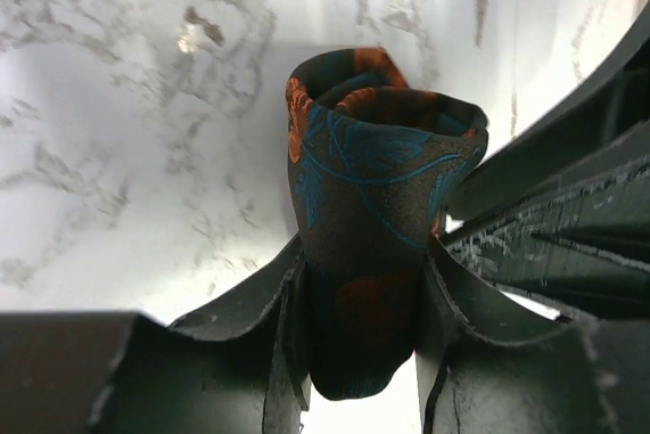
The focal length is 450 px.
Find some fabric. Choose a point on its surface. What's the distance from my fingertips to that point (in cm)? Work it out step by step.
Where the fingertips would meet: pixel (365, 234), depth ≈ 14.9 cm
Fabric: pixel (380, 148), depth ≈ 9.0 cm
Ahead = object depth - fingertip depth = 9.0 - 14.9 = -5.9 cm
Right of the fingertips ≈ 0.4 cm
Down from the fingertips ≈ -2.5 cm
Total distance = √(ahead² + right² + down²) = √((-5.9)² + 0.4² + (-2.5)²) = 6.4 cm
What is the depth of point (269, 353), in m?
0.071
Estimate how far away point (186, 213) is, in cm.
13.8
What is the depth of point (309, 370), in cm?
11.8
